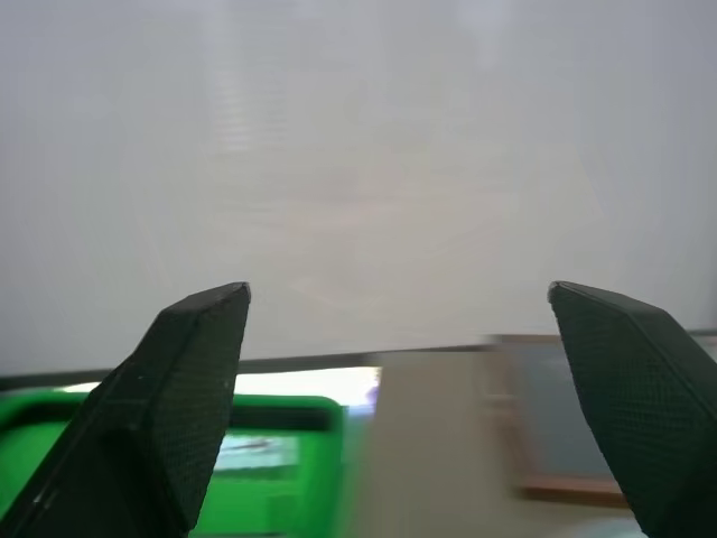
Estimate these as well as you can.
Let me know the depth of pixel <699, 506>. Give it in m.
0.060
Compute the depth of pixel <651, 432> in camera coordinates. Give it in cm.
6.8
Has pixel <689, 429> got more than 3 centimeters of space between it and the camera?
yes
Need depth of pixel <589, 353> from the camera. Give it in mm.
85
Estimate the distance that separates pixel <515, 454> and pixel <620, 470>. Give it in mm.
348
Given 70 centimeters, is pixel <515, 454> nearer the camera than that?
yes
